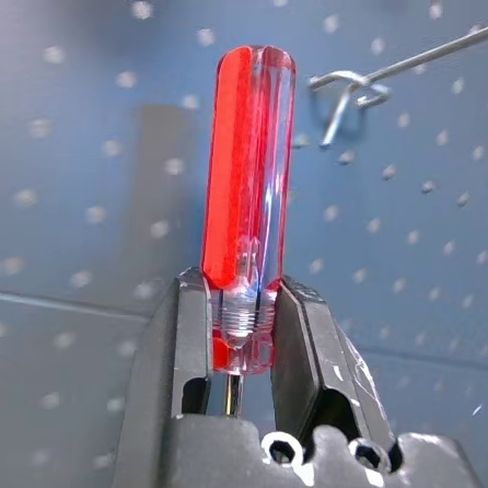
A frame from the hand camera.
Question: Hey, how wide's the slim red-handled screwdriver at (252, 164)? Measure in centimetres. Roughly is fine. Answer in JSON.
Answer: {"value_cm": 2}

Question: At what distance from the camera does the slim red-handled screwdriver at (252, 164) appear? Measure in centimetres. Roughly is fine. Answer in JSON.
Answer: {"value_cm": 11}

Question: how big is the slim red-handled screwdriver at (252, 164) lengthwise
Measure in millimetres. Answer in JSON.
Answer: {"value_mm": 87}

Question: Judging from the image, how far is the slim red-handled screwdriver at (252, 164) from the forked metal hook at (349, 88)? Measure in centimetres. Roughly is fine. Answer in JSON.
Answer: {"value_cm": 10}

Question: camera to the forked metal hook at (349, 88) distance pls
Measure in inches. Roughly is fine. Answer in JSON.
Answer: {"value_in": 7}

